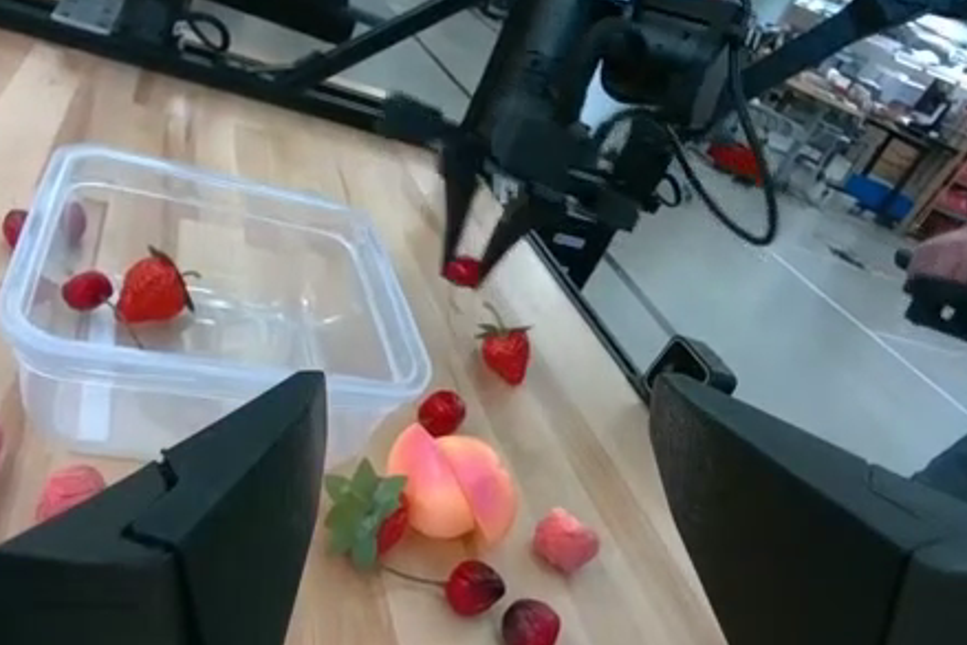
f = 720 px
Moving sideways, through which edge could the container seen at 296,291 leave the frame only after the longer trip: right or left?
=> right
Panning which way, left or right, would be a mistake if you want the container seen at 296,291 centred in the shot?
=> right
